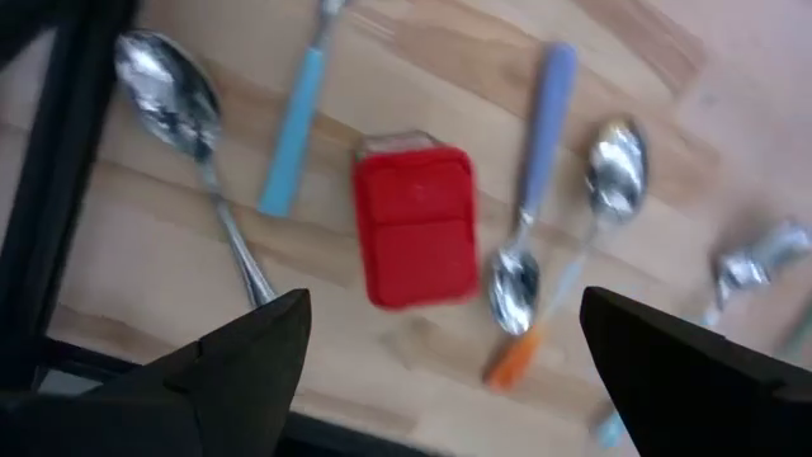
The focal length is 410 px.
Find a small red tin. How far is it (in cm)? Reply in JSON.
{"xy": [416, 227], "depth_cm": 16.2}
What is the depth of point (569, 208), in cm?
25.3
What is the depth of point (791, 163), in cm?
25.7
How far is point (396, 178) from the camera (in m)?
0.155
